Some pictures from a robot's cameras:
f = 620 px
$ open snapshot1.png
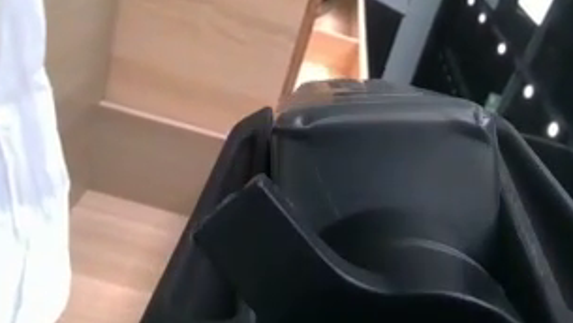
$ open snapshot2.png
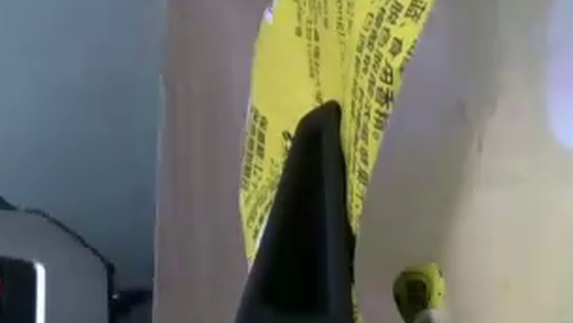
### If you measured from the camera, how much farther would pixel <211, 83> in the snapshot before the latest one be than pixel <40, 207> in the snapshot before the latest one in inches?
13.7 in

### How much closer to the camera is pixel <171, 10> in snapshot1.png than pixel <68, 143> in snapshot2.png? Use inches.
17.0 in

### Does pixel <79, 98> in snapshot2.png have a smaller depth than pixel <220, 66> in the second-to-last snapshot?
no

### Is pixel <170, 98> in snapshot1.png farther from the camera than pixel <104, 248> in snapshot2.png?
no

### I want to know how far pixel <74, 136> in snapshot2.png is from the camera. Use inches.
49.6 in

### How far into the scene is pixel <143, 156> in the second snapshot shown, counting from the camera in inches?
49.8 in

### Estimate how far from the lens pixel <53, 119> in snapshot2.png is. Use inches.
50.1 in

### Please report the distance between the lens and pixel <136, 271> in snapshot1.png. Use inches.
31.3 in

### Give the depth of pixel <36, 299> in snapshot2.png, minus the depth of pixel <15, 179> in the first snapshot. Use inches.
16.2 in

